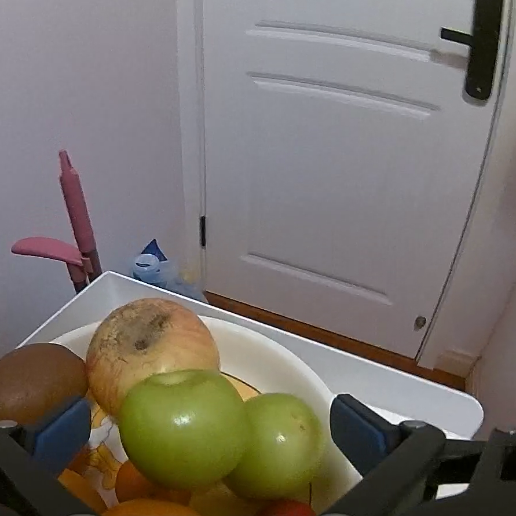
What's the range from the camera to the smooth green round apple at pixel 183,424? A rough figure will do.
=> About 150 millimeters
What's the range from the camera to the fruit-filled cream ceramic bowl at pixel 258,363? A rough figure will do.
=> About 262 millimeters
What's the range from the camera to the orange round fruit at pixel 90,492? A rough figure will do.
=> About 169 millimeters
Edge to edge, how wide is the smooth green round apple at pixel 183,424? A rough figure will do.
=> About 49 millimeters
